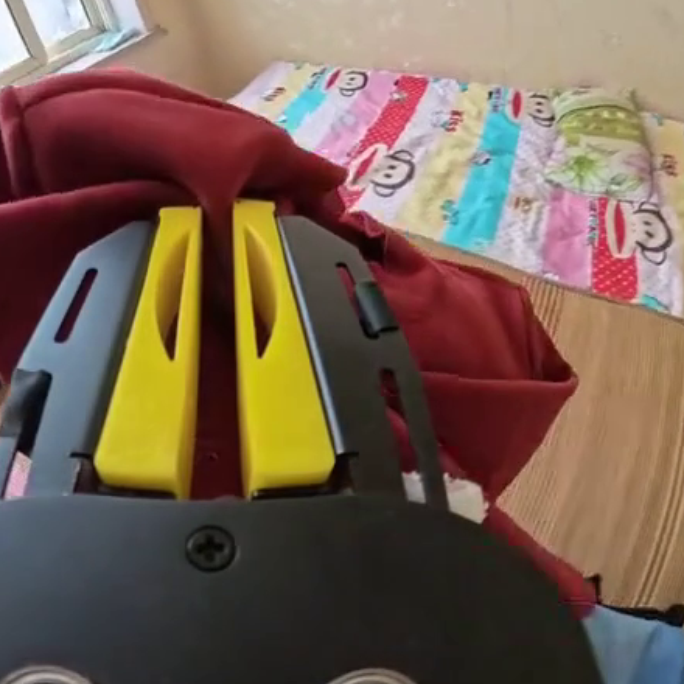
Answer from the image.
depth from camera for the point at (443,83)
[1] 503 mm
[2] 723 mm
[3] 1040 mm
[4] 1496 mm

[4]

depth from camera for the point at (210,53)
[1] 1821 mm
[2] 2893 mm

[1]

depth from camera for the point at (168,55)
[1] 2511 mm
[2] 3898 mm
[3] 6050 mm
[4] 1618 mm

[4]

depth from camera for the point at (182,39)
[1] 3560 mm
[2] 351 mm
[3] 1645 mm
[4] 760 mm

[3]

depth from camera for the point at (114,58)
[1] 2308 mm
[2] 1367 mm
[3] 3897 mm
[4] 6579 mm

[2]

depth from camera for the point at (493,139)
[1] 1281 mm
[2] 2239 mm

[1]

